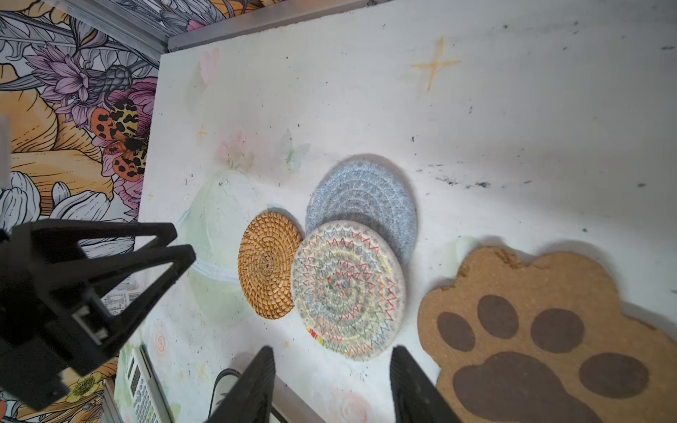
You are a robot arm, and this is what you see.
fingertip-to-rattan coaster located at column 271, row 238 distance:
179 mm
TCP correction for the grey-blue coaster located at column 363, row 194:
right 28 mm, then up 18 mm
end effector advance needed to reach the grey-blue coaster located at column 363, row 194:
125 mm
the paw coaster located at column 527, row 335 depth along approach from the fingertips:
31 mm
